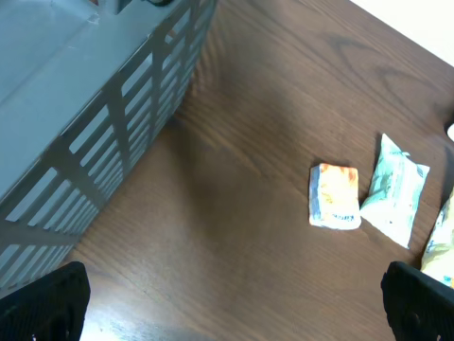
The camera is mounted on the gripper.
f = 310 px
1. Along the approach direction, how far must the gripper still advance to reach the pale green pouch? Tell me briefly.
Around 23.7cm forward.
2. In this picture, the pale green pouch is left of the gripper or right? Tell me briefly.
Hmm, right.
